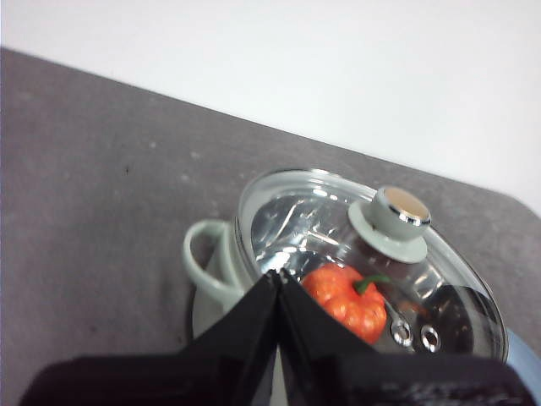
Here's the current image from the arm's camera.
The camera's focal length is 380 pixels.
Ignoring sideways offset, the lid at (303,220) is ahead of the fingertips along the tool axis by 25.2 cm.
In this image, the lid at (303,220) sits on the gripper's right.
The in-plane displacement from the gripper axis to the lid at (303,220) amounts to 2.7 cm right and 8.4 cm down.
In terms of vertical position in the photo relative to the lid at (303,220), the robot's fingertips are further down.
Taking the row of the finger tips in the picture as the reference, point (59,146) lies above it.
